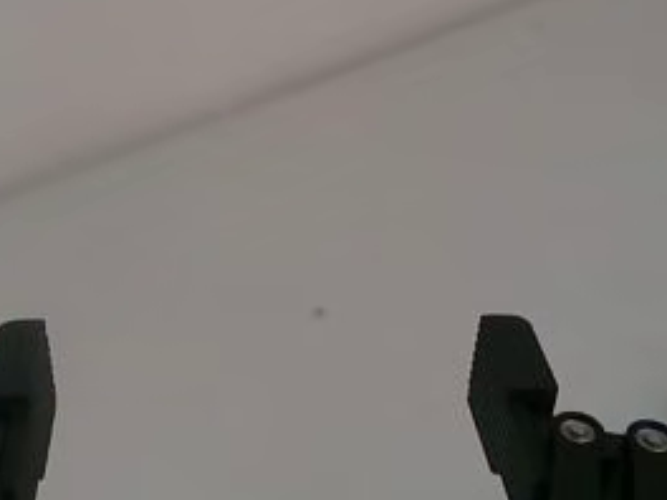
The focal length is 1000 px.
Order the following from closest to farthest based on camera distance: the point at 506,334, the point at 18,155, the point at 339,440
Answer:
the point at 506,334 → the point at 339,440 → the point at 18,155

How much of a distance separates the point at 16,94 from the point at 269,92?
14.9 centimetres

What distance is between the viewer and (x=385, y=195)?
0.48 metres

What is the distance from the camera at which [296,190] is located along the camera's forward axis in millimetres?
494

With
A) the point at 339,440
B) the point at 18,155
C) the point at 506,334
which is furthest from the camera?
the point at 18,155

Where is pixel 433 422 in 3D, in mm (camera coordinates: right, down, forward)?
(35, 61, 360)

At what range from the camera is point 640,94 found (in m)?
0.52

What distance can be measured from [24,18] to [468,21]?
285 mm

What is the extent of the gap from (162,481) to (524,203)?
0.21 m

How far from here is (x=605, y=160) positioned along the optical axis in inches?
18.72

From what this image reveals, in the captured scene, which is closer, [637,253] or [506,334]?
[506,334]

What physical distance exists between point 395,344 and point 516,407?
0.785 feet

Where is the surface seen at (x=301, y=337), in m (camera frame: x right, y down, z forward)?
(-0.013, 0.035, 0.405)

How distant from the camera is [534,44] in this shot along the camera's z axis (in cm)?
59.5

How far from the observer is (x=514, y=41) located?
1.965 ft

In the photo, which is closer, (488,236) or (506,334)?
(506,334)

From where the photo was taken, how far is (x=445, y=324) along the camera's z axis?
0.40 meters

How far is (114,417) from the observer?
14.60 inches

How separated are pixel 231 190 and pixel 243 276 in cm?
7.1

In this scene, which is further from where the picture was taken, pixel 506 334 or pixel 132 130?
pixel 132 130

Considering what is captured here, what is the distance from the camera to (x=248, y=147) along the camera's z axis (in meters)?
0.53

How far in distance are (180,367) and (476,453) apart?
0.398ft

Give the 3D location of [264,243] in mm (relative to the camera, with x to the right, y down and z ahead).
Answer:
(-33, -3, 460)
